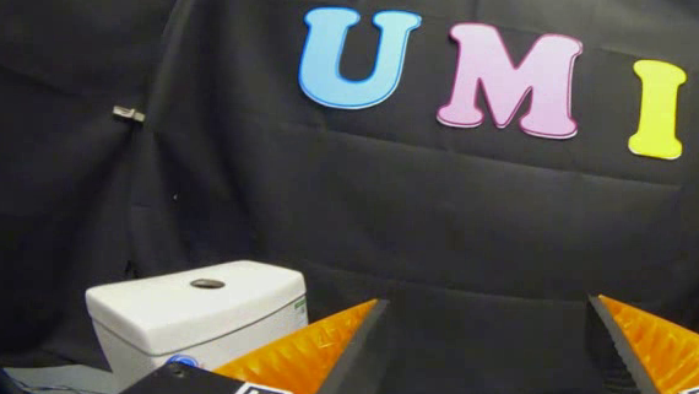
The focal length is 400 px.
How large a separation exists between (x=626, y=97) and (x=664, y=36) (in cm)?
26.4

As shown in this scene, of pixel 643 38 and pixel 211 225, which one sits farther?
pixel 211 225

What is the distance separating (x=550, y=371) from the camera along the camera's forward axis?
891 mm

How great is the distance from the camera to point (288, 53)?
995 millimetres

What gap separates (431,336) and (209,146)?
0.805 meters

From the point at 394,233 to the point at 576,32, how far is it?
29.24 inches

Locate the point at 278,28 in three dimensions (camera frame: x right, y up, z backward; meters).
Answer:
(-0.224, 0.500, -1.005)

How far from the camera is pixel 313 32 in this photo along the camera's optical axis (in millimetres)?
978

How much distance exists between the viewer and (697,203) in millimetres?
755

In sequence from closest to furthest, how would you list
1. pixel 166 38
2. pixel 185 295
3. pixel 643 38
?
1. pixel 185 295
2. pixel 643 38
3. pixel 166 38

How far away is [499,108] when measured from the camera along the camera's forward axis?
34.03 inches

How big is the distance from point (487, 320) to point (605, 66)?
79.7cm

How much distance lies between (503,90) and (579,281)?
0.573m

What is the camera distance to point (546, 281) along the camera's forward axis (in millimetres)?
860

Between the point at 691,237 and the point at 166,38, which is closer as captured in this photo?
the point at 691,237

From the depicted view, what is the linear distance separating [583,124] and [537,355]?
695mm

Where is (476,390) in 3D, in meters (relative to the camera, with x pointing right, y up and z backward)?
(0.284, -0.621, -0.949)

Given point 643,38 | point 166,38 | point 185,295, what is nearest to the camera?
point 185,295

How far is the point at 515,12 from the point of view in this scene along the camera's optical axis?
0.849 meters

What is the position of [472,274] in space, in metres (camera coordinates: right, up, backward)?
(0.276, -0.213, -0.899)

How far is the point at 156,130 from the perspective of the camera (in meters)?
1.098

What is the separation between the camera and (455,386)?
95.9cm

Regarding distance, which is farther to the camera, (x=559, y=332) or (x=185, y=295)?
(x=559, y=332)
